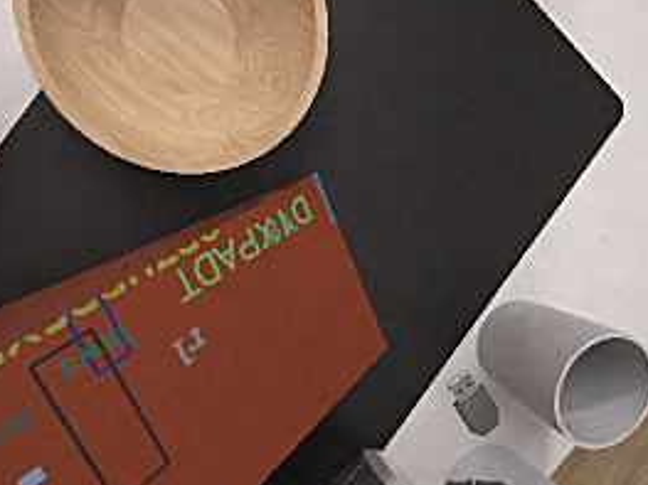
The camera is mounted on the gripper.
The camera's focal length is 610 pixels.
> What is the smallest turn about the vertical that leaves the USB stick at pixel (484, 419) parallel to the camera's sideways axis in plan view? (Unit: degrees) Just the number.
56
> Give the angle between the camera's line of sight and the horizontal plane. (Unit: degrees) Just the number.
74
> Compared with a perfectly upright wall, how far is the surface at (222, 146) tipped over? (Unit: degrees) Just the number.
33
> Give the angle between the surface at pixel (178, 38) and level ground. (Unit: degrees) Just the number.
0
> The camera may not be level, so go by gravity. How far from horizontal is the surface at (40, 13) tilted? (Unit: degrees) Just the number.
61
